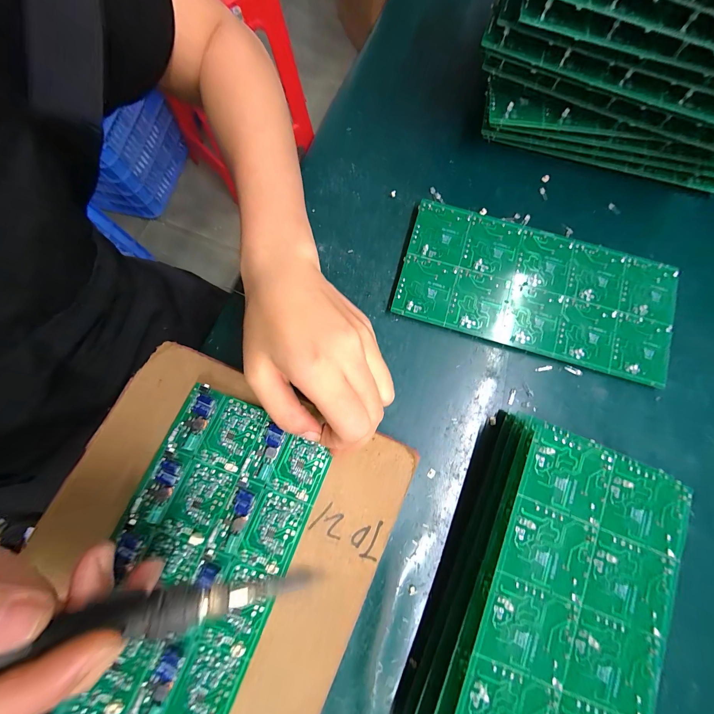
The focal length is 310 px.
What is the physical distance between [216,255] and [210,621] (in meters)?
1.042

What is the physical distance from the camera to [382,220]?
274 millimetres

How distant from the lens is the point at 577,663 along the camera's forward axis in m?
0.175

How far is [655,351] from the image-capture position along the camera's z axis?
0.249m

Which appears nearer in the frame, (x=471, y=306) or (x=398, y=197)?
(x=471, y=306)

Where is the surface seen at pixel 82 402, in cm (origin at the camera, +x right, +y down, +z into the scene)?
(-25.2, 4.1, 27.9)

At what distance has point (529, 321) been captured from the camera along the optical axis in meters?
0.250

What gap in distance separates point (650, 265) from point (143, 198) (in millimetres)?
1322

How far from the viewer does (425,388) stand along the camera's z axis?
0.804ft

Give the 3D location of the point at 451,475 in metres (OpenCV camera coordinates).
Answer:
(0.071, 0.090, 0.232)

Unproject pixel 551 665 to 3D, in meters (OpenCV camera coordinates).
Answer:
(0.111, 0.176, 0.175)

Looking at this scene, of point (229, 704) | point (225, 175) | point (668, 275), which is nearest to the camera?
point (229, 704)

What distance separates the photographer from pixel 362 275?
0.262 m

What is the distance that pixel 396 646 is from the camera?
207 mm

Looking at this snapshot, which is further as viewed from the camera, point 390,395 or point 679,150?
point 679,150

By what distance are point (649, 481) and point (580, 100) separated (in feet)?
0.928

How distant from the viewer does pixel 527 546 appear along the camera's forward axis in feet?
0.604

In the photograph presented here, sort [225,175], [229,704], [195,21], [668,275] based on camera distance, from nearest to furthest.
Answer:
1. [229,704]
2. [195,21]
3. [668,275]
4. [225,175]

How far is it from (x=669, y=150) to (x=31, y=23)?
43.5 centimetres

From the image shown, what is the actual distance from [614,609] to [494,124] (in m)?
0.358

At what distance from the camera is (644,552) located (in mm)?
188

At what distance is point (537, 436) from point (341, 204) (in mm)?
242
